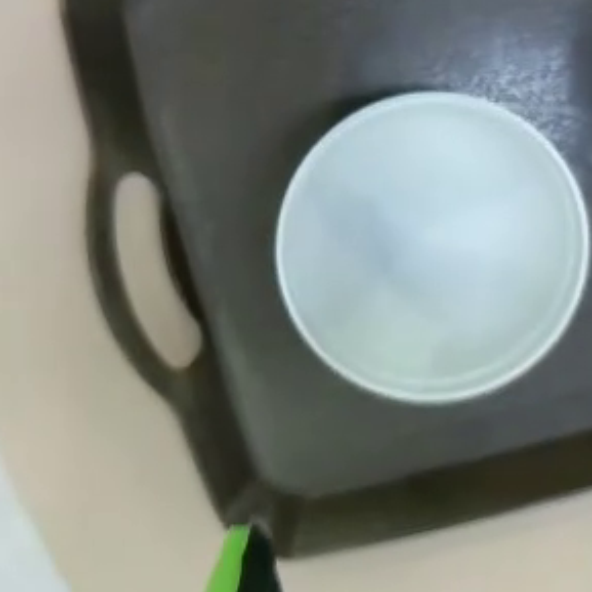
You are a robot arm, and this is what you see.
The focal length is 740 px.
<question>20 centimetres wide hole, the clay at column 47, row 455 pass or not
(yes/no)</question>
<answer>Not in the image</answer>
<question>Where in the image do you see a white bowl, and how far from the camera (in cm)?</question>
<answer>column 431, row 246, 30.3 centimetres</answer>
